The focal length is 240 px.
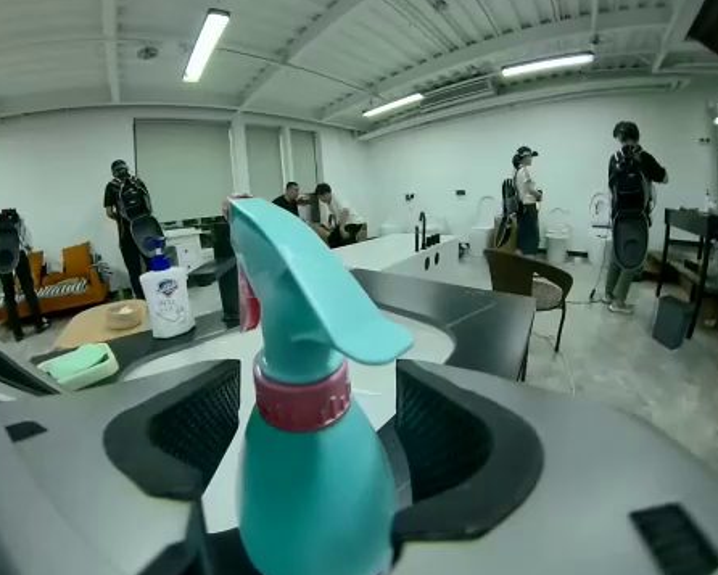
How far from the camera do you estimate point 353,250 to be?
79.98 inches

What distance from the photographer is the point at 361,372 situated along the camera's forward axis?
12.28 inches

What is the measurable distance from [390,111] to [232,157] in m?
3.085

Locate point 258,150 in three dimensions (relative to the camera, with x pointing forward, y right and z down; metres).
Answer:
(3.507, -1.701, -2.347)

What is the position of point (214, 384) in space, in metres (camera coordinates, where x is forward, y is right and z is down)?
(0.074, -0.048, 0.035)

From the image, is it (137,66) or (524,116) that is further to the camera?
(524,116)

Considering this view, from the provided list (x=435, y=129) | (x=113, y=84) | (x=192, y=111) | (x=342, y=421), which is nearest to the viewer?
(x=342, y=421)

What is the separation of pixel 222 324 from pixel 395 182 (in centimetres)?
504.6

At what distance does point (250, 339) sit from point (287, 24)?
9.578ft

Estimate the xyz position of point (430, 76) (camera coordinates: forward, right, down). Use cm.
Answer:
(258.6, 112.3, -281.8)

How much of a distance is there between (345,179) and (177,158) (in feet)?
10.525

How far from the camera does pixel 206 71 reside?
1.889 meters

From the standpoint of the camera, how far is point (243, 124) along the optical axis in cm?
309.9

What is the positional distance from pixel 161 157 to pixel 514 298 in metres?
4.147

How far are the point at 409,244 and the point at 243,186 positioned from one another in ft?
9.636

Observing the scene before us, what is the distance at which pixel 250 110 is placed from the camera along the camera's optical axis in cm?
295.1

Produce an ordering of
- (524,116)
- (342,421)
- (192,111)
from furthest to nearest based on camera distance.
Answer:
(524,116)
(192,111)
(342,421)

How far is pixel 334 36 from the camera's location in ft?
5.846

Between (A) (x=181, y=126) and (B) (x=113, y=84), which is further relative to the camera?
(A) (x=181, y=126)

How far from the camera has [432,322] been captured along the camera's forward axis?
0.418 meters

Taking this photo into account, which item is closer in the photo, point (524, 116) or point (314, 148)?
point (524, 116)

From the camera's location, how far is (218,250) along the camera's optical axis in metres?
0.381

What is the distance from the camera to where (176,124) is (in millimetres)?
2449
